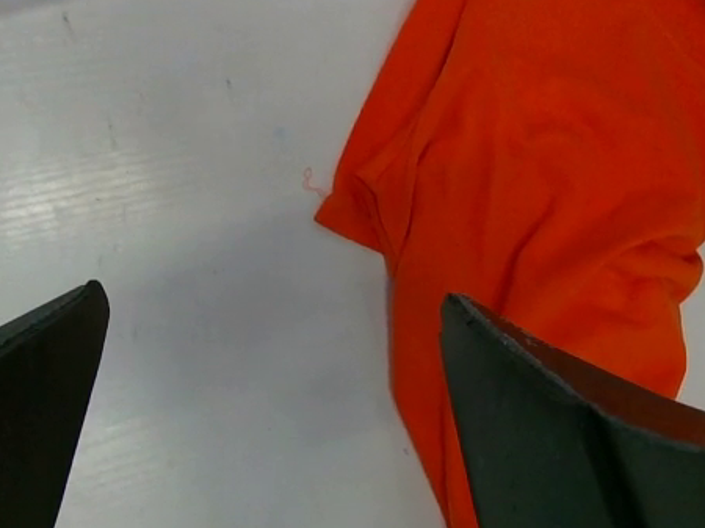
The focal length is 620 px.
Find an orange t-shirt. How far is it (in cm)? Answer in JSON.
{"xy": [567, 113], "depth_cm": 33.8}
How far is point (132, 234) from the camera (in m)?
0.312
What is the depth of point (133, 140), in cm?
31.2
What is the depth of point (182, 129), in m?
0.317
